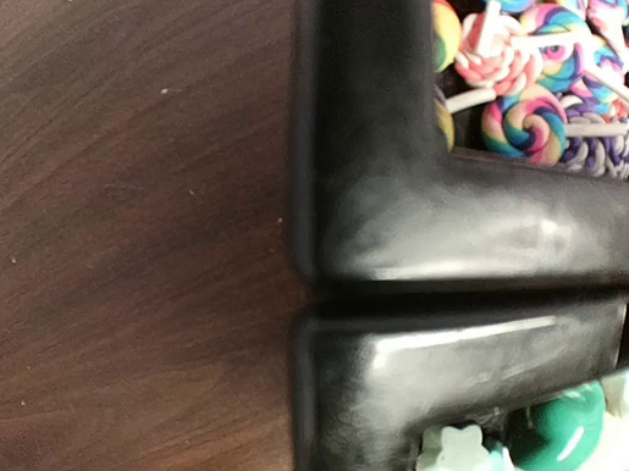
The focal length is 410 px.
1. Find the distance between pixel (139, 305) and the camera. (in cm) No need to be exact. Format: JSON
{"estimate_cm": 19}
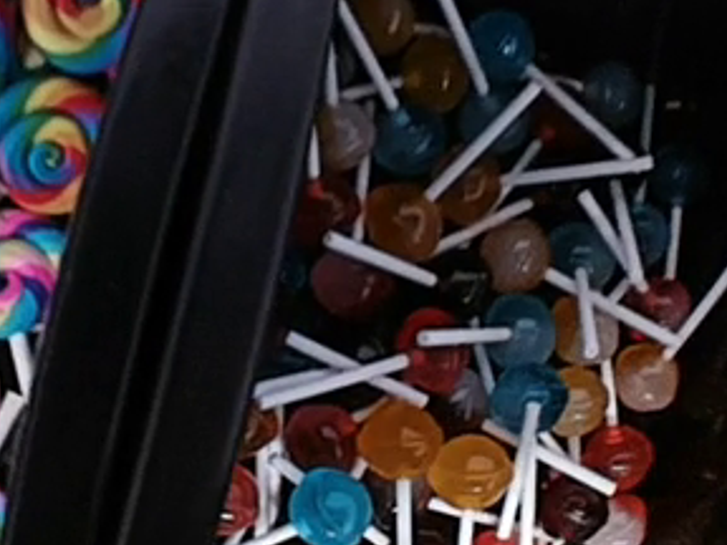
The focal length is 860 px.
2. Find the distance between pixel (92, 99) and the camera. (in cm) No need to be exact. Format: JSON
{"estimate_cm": 14}
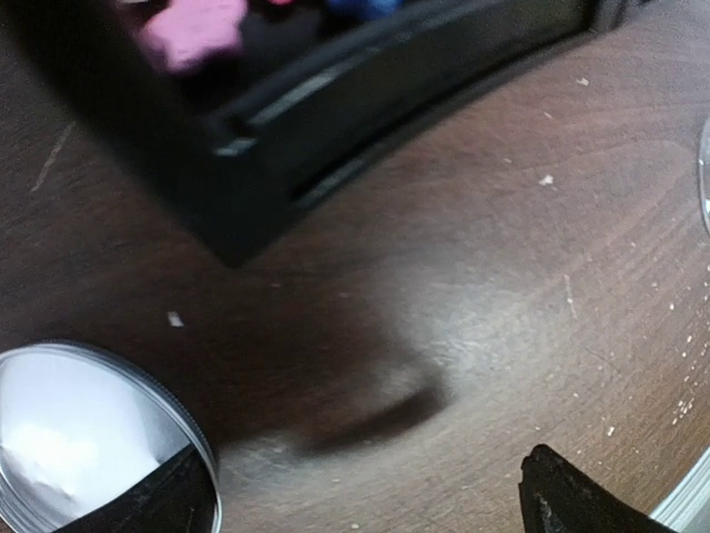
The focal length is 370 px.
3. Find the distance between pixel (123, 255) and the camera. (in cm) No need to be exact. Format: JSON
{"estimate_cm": 8}
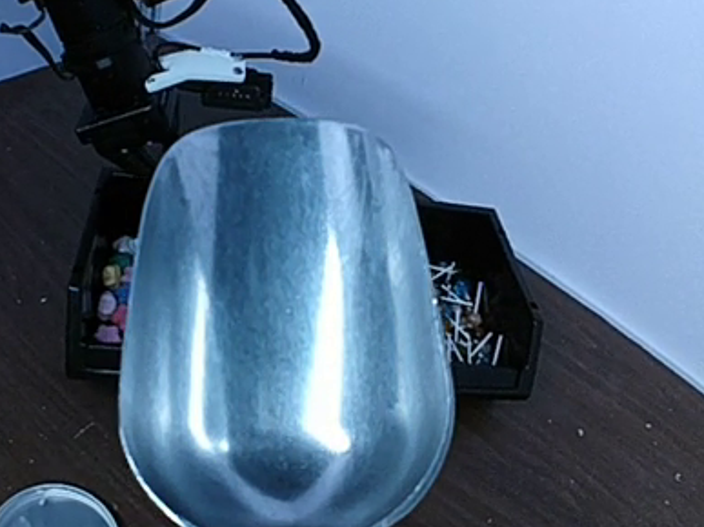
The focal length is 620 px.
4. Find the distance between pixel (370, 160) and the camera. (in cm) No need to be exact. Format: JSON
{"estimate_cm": 14}
